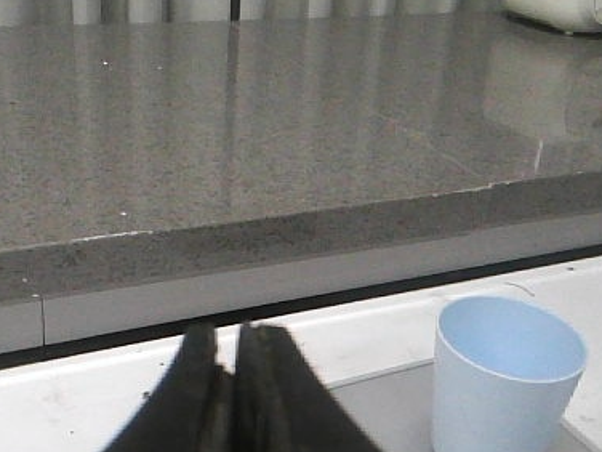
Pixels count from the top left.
The spot at (447, 202) is at a depth of 658 millimeters.
The z-distance from the camera to the spot at (311, 124) is 771 millimeters.
The vector from the spot at (311, 124) to the spot at (447, 202) has a length of 177 millimeters.
The estimated depth of the spot at (535, 8) from the camera is 1240 millimeters.
In the real scene, the spot at (295, 244) and the spot at (436, 390) are separated by 202 millimeters, point to point.
The spot at (436, 390) lies at roughly 438 millimeters from the camera.
The spot at (535, 8) and the spot at (200, 262) are 871 millimeters apart.
Of the spot at (295, 244) and the spot at (553, 383), the one in front from the camera's view is the spot at (553, 383).
